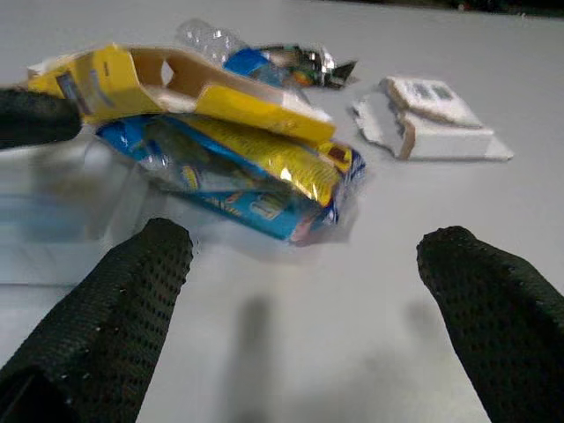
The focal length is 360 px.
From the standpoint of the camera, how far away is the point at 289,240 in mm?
194

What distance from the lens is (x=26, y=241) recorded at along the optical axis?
15.4cm

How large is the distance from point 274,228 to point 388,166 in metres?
0.108

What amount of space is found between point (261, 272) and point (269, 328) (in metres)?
0.030

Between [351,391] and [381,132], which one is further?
[381,132]

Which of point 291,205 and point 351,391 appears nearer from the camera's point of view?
point 351,391

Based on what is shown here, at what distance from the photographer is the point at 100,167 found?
18.5 cm

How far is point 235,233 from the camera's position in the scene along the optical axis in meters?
0.196

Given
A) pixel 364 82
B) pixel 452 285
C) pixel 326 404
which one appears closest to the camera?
pixel 452 285

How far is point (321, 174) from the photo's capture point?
0.178 meters

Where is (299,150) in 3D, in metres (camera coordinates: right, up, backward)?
(0.009, 0.030, -0.186)

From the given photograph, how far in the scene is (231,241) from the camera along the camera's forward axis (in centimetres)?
19.2

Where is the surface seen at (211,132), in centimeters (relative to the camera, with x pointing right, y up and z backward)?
(-3.4, 3.7, -17.4)

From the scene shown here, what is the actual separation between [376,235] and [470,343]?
0.124 meters

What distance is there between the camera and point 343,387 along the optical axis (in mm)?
139

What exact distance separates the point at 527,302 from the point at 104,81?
16.3 cm

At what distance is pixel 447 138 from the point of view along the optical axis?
0.259m

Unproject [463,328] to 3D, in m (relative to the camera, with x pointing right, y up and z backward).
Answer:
(0.042, -0.027, -0.081)

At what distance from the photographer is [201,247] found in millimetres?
187

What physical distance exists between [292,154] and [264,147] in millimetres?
14

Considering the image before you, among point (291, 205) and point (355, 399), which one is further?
point (291, 205)

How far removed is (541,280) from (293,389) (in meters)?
0.100

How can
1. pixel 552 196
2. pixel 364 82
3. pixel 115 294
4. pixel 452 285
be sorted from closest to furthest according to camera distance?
1. pixel 115 294
2. pixel 452 285
3. pixel 552 196
4. pixel 364 82
